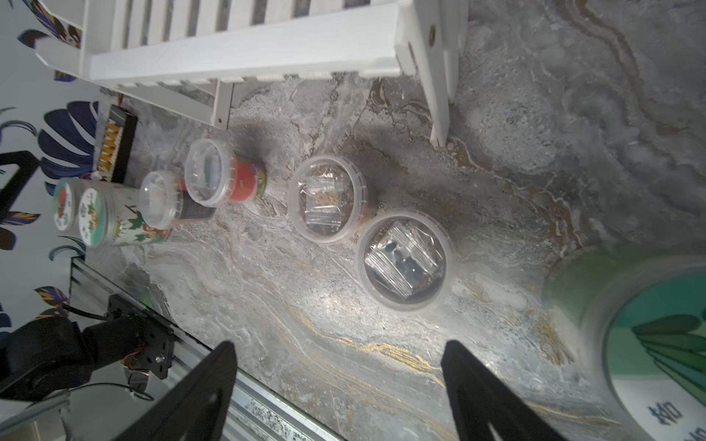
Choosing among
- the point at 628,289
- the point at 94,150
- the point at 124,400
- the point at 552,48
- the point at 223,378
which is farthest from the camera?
the point at 94,150

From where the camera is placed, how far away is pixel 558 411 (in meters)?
0.18

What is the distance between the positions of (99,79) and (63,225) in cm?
31.2

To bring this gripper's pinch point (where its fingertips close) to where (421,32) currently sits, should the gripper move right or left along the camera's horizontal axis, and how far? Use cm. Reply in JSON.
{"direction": "right", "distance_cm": 3.1}

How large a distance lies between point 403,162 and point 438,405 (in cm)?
20.7

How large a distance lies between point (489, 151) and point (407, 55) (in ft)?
0.47

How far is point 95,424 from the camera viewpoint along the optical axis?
1.654ft

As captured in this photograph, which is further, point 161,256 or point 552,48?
point 161,256

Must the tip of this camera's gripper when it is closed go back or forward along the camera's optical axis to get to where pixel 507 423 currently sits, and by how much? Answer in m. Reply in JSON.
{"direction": "back", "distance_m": 0.033}

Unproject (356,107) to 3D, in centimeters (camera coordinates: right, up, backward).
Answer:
(1.5, 10.6, -25.9)

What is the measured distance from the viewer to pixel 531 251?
0.19 metres

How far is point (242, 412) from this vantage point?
323 mm

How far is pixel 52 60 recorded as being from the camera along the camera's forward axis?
19.2cm

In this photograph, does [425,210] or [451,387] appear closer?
[451,387]

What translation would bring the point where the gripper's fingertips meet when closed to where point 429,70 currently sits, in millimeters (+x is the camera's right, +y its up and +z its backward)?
(39, 112, -17)

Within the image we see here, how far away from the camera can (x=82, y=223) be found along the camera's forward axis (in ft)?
1.15

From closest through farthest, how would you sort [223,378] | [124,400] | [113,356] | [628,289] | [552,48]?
[223,378], [628,289], [552,48], [113,356], [124,400]

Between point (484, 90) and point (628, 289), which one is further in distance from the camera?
point (484, 90)

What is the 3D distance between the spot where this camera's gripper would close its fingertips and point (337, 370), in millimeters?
197

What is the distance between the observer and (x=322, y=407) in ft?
0.89

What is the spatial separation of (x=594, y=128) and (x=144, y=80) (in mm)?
335

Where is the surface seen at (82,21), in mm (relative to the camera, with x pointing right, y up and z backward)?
(-214, 150, -203)

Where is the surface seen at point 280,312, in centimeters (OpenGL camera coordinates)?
(-7.4, -10.9, -29.8)

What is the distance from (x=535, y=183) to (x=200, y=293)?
41.8 centimetres

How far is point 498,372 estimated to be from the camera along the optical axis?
0.657 feet

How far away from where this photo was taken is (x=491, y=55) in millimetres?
205

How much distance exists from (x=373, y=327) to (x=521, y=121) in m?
0.21
